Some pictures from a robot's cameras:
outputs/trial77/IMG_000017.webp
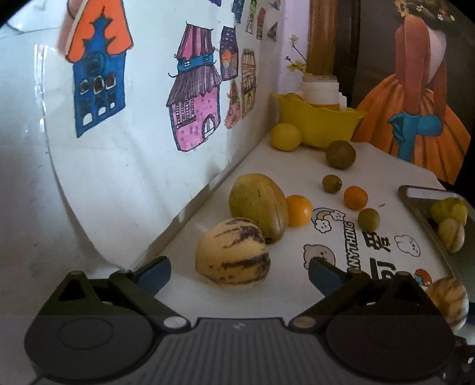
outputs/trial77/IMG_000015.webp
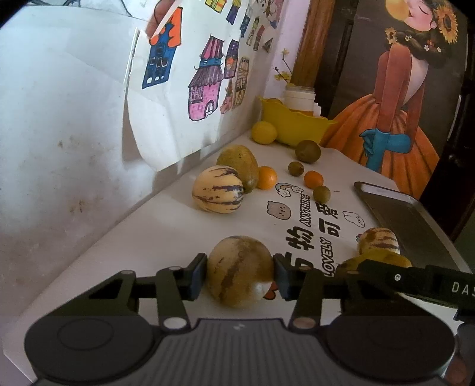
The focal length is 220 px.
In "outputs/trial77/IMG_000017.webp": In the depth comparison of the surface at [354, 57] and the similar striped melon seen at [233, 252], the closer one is the similar striped melon seen at [233, 252].
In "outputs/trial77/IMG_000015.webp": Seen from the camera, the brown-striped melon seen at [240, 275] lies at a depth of 127 mm.
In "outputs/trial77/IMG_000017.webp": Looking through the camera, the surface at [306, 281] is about 169 mm away.
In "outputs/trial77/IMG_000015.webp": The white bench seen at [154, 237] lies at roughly 179 mm from the camera.
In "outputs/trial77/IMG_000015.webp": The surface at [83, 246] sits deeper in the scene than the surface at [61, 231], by 26 mm.
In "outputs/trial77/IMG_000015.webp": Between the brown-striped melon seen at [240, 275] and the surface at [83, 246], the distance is 128 mm.
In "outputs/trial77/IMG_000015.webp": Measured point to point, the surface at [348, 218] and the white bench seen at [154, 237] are 267 mm apart.
